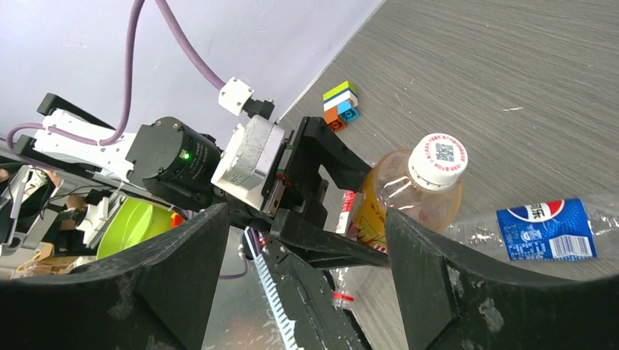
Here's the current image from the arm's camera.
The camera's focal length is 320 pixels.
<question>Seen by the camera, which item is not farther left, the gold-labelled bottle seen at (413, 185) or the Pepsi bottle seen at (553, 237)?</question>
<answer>the Pepsi bottle</answer>
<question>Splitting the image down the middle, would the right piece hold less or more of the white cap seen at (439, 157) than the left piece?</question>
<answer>more</answer>
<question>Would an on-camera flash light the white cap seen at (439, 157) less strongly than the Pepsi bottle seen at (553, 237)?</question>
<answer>no</answer>
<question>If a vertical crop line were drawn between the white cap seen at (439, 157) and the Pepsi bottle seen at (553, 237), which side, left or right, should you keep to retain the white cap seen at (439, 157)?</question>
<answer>left</answer>
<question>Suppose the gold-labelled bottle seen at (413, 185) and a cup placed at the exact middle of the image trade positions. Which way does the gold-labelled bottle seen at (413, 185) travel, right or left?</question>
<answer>left</answer>
